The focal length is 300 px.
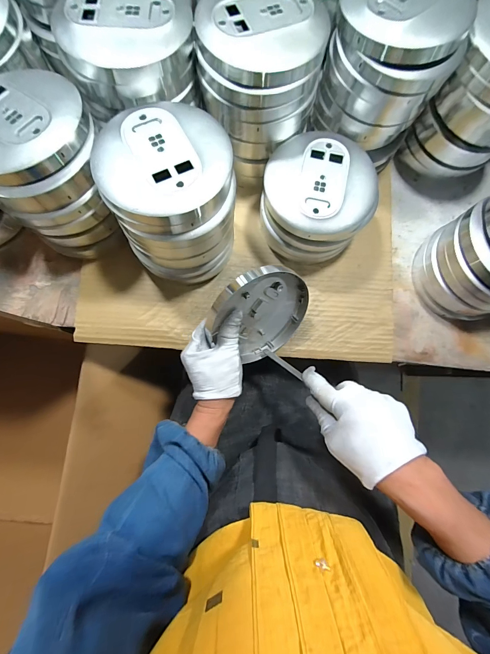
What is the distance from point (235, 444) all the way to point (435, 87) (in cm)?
50.8

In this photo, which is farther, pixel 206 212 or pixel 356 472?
pixel 206 212

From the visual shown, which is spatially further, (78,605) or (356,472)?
(356,472)

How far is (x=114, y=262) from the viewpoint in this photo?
0.417 m

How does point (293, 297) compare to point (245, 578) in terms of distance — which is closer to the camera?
point (245, 578)

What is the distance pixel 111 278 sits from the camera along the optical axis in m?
0.416

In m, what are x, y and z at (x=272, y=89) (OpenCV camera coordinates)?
(0.030, -0.262, 0.327)

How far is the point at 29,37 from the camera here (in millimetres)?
342

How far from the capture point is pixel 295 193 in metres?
0.350

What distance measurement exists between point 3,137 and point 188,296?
24.4 centimetres

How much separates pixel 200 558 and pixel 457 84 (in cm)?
61.8

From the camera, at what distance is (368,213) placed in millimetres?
363

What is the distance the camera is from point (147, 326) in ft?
1.366

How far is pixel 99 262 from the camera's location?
0.417 m

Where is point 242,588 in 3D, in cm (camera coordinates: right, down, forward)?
(-0.2, 19.3, 21.9)

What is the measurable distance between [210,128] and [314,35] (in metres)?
0.138

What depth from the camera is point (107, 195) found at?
0.914 ft

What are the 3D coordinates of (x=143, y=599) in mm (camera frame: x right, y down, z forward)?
(-89, 239, 261)

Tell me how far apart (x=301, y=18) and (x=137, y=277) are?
33.8cm

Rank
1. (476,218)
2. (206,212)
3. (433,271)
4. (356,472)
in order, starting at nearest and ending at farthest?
(356,472), (206,212), (476,218), (433,271)

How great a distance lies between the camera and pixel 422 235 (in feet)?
1.477

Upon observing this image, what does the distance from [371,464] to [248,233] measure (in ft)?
1.084

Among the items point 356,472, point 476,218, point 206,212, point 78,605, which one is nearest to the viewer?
point 78,605
